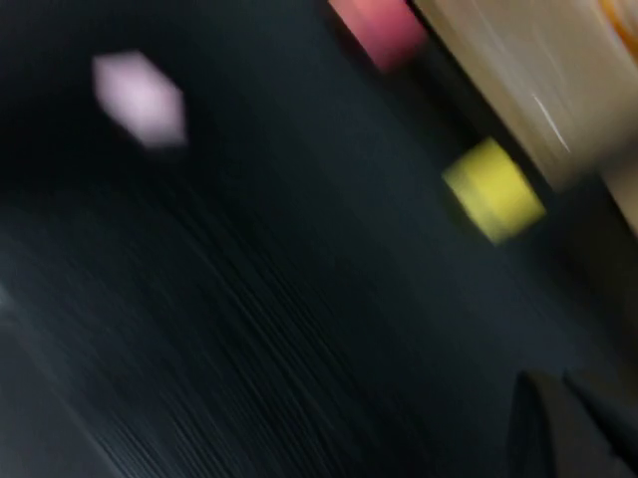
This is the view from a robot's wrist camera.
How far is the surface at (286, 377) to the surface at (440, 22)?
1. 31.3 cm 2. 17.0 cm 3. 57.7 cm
1.
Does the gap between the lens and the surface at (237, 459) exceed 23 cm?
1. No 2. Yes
2.
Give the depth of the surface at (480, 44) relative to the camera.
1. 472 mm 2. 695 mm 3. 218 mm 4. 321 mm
1.
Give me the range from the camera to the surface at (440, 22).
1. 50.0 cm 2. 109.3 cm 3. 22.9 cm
1.
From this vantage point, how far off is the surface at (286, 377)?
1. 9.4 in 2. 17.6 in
2.
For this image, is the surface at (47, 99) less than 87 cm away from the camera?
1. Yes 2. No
1.
